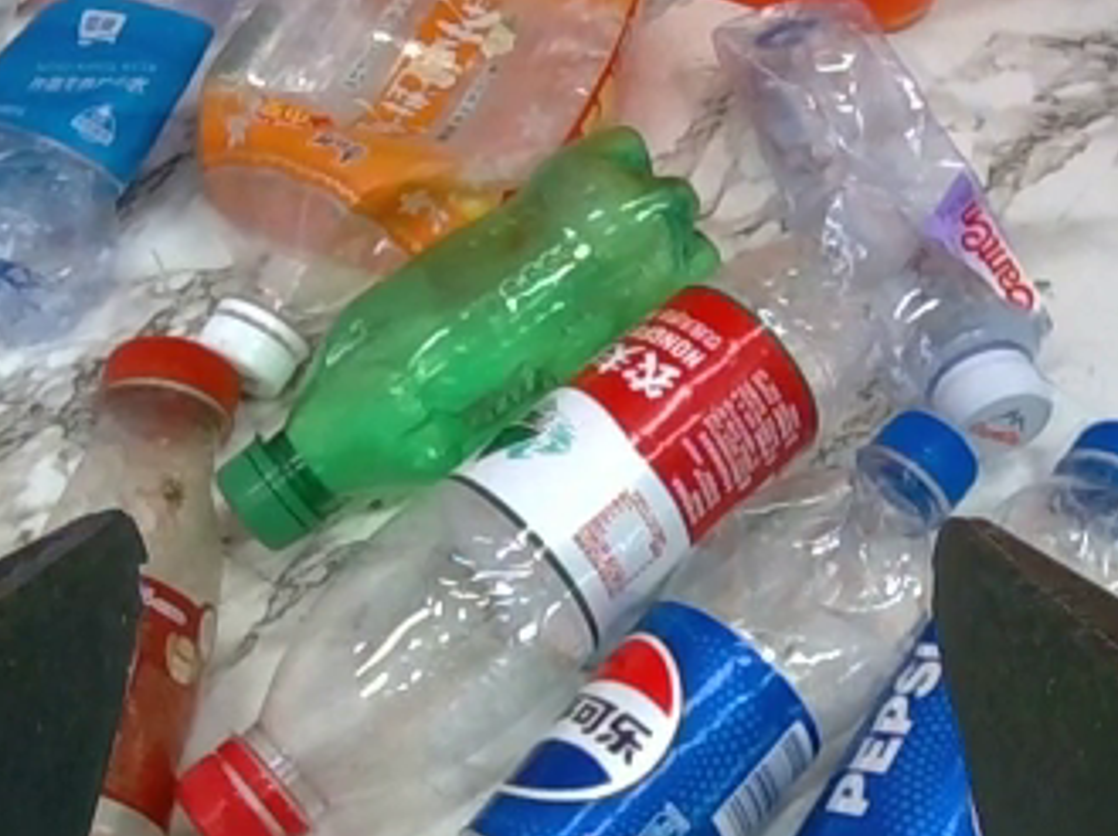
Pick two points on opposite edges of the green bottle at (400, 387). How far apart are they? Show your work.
True span ≈ 15.8 cm
Opposite edges: (236, 511), (677, 180)
Apparent span = √((677 − 236)² + (511 − 180)²) = 551 px
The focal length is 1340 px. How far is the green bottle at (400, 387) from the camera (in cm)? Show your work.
Distance from the camera = focal length × true span ÷ apparent span = 1340 × 15.8 ÷ 551 = 38.4 cm
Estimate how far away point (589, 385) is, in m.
0.359
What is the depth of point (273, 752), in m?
0.320
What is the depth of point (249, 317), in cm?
40.1
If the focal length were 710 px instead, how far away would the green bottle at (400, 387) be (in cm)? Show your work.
Distance from the camera = focal length × true span ÷ apparent span = 710 × 15.8 ÷ 551 = 20.4 cm
